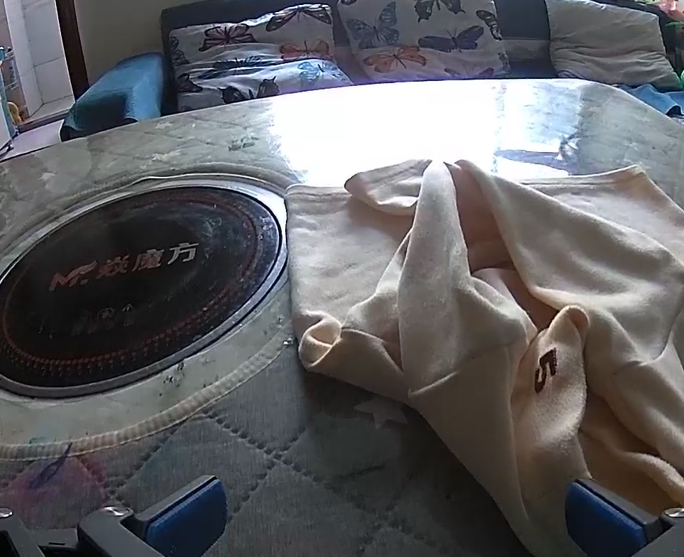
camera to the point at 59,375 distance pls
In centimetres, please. around 26.4 centimetres
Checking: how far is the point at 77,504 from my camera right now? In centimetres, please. around 19.3 centimetres
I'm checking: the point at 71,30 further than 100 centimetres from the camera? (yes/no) yes
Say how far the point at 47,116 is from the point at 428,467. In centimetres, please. around 419.5 centimetres
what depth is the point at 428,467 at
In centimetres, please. around 19.8 centimetres
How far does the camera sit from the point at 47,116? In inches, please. around 135.5 inches
